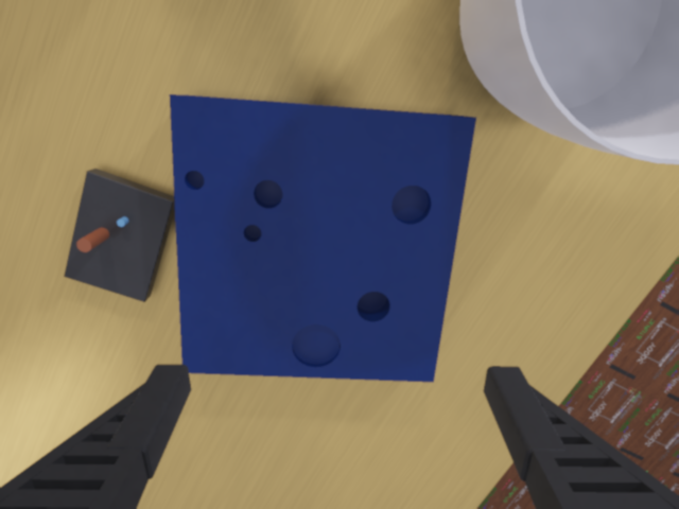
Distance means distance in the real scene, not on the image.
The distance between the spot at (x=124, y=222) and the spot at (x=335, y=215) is 13.0 cm.
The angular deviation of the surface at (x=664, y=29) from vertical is 15 degrees.
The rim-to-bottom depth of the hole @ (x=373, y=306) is 1.4 cm.
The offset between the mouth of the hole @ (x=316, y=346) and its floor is 0.4 cm.
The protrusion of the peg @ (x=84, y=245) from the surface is 2.4 cm.
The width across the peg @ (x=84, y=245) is 0.8 cm.
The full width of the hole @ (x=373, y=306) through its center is 2.1 cm.
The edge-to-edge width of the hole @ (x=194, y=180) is 1.1 cm.
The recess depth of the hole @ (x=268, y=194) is 0.9 cm.
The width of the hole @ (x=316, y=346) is 3.1 cm.
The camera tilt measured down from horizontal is 71 degrees.
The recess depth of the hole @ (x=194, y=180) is 0.7 cm.
